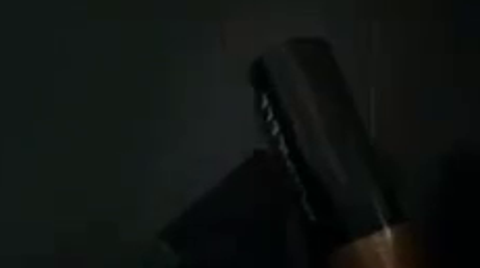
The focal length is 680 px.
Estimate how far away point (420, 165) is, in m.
0.10
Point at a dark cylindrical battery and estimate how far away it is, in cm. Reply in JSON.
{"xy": [308, 111], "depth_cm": 9.8}
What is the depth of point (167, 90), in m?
0.11
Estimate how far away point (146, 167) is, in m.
0.10
